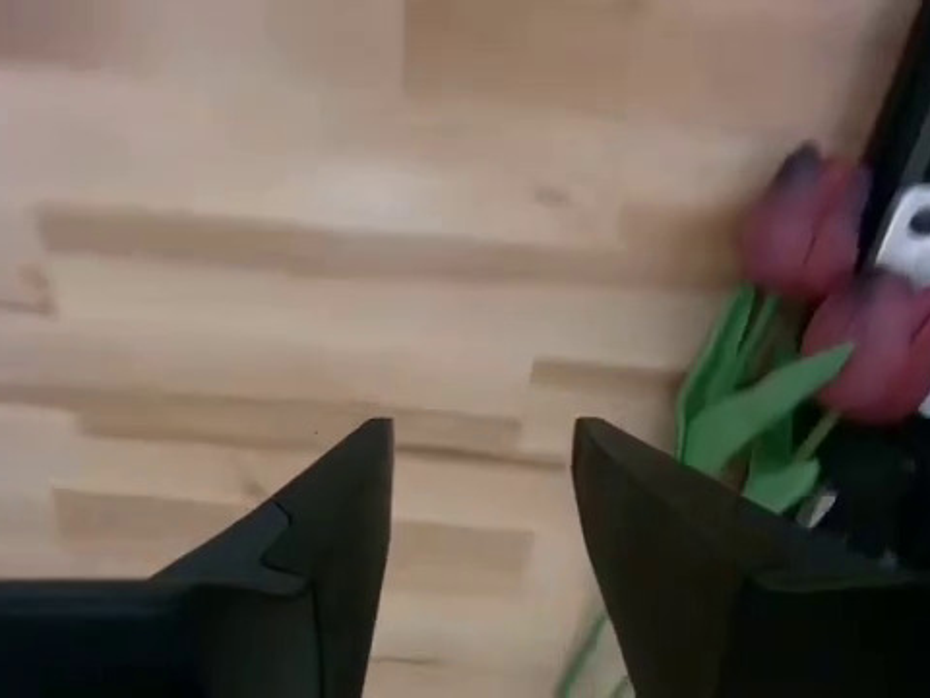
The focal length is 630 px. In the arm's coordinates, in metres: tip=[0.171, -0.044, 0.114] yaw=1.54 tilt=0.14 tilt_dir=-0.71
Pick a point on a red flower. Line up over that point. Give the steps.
Red flower: pixel (888, 317)
Spot straight below the gripper: (501, 240)
Error right in the picture ≈ 0.114 m
Error up in the picture ≈ -0.009 m
Picture right, in the arm's axes = (cos(yaw), sin(yaw)) = (cos(1.54), sin(1.54)) = (0.031, 1.000)
Picture up, in the arm's axes = (-sin(yaw), cos(yaw)) = (-1.000, 0.031)
Move = error right * picture right + error up * picture up = 0.114 * (0.031, 1.000) + (-0.009) * (-1.000, 0.031) = (0.013, 0.114) m
Goal = tip + move = (0.171, -0.044) + (0.013, 0.114) = (0.184, 0.070) m
Distance to move = sqrt(0.013^2 + 0.114^2) = 0.115 m
Already lined up (within 0.02 m)? 0.115 >= 0.02, so no
